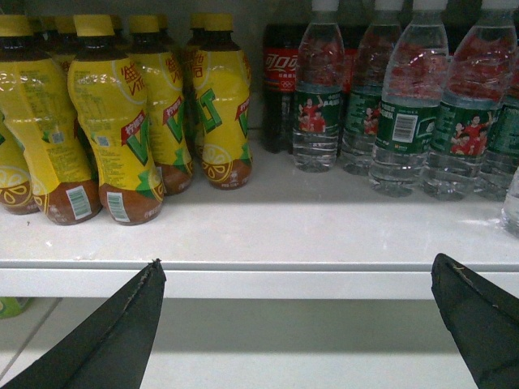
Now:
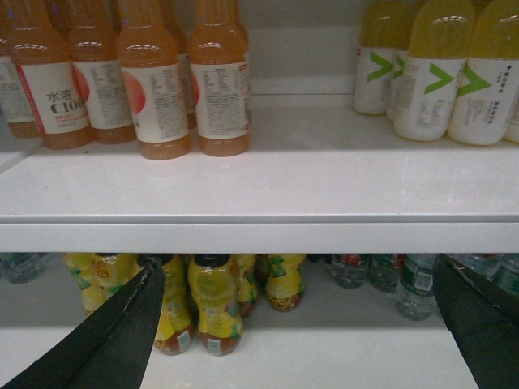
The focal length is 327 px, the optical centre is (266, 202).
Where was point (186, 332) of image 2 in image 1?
[79, 188]
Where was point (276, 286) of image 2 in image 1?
[212, 146]
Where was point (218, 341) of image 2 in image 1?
[120, 195]
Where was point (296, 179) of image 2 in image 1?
out of view
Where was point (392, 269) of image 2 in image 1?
[364, 136]
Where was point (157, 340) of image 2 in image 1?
[38, 197]
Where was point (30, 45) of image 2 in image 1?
out of view
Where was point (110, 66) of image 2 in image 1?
out of view
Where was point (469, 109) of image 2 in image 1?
out of view
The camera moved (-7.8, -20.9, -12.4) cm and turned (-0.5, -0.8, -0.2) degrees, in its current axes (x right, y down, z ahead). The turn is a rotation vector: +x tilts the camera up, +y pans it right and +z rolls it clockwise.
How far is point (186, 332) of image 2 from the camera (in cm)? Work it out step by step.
Match in image 1: (79, 188)
Lens distortion: small
Corrected for the turn = (79, 188) rotated by (0.5, 0.8, 0.2) degrees = (85, 185)
Parallax in y = 185 − 332 = -147 px
Pixels from centre = 185 − 202 = -17 px
Depth = (focal length × move down − pixels from centre × move ahead) ÷ parallax = (327 × (-20.9) − (-17) × (-12.4)) ÷ (-147) = (-6834.3 − 210.8) ÷ (-147) = -7045.1 ÷ (-147) = 47.9 cm
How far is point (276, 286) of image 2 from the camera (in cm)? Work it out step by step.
Match in image 1: (212, 146)
Lens distortion: small
Corrected for the turn = (212, 146) rotated by (0.5, 0.8, 0.2) degrees = (217, 143)
Parallax in y = 143 − 286 = -143 px
Pixels from centre = 143 − 202 = -59 px
Depth = (focal length × move down − pixels from centre × move ahead) ÷ parallax = (327 × (-20.9) − (-59) × (-12.4)) ÷ (-143) = (-6834.3 − 731.6) ÷ (-143) = -7565.9 ÷ (-143) = 52.9 cm
